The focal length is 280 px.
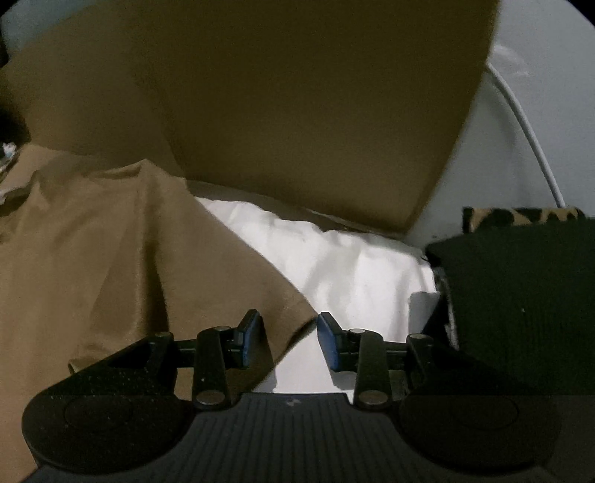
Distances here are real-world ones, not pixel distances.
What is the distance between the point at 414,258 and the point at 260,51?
18.2 centimetres

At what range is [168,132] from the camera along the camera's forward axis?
8.55 inches

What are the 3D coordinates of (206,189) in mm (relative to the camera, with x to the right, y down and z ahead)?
(-83, -58, 239)

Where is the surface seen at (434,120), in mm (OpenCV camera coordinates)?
(78, -76, 132)

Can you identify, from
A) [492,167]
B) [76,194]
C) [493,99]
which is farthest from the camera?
[76,194]

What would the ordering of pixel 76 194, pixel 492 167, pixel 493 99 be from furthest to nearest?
pixel 76 194, pixel 492 167, pixel 493 99

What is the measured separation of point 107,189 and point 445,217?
12.17 inches

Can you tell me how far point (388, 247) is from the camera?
204 millimetres

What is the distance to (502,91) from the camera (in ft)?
0.37

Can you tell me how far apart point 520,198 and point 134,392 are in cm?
24.9

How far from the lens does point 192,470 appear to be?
3.4 cm

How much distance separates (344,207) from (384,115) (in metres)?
0.09

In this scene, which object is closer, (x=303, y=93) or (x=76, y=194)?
(x=303, y=93)

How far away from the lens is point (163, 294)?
0.575 ft

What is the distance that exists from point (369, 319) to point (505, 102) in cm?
16.9

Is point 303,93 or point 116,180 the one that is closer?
point 303,93

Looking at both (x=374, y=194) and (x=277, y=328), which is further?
(x=374, y=194)

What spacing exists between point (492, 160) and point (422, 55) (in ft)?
0.32

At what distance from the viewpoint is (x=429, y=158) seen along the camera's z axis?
0.510 feet

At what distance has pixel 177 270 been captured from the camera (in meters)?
0.18

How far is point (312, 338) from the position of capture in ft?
0.51

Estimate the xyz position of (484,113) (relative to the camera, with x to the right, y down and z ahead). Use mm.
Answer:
(121, -91, 131)

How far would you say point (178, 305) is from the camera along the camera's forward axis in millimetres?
167
